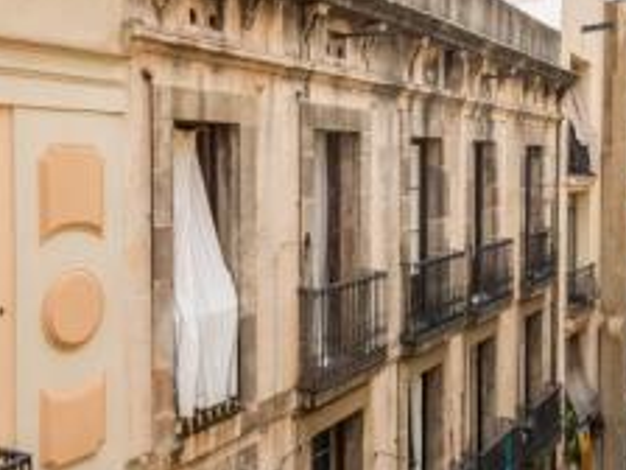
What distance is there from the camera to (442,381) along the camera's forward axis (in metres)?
12.7

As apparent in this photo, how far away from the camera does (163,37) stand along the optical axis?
22.6 ft

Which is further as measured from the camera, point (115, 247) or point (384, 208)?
point (384, 208)

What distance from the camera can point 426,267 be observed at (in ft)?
37.7

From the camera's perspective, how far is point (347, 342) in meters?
9.78

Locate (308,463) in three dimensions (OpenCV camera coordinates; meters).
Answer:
(-0.05, 2.28, 9.58)

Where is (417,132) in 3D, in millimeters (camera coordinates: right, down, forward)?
(1279, -1256, 11477)

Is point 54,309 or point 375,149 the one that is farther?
point 375,149

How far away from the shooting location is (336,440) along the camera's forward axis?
10499mm

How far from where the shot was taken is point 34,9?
585 centimetres

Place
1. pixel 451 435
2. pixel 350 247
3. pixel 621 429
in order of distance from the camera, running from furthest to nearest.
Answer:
pixel 621 429, pixel 451 435, pixel 350 247

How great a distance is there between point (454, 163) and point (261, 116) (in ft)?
16.1

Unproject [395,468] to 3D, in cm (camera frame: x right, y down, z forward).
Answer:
(97, 275, 1129)

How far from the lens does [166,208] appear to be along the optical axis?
7.11 metres

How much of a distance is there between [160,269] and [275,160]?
1.95 meters

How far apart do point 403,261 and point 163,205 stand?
4719 millimetres

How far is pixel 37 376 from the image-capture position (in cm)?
606

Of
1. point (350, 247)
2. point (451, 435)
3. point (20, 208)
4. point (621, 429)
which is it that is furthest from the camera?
point (621, 429)

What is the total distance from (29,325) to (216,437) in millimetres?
2450

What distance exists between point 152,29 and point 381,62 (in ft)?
13.7

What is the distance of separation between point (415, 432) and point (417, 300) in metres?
1.90

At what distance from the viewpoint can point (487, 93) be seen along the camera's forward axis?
44.9 feet
